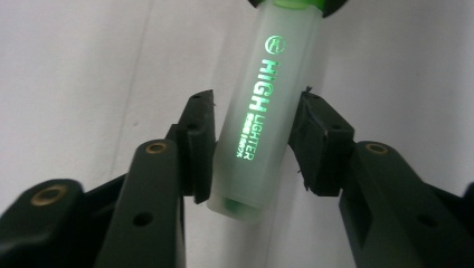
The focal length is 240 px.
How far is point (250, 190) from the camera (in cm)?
8.1
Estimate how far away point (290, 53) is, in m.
0.08
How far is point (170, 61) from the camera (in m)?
0.14
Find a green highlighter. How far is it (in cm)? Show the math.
Location: (252, 142)
Edge pixels: (233, 96), (294, 113)
Apparent size = sqrt((294 - 233)^2 + (113 - 96)^2) = 63 px
Actual size ≈ 2.2 cm
Depth = focal length * actual size / apparent size = 240 * 2.2 / 63 = 8.4 cm
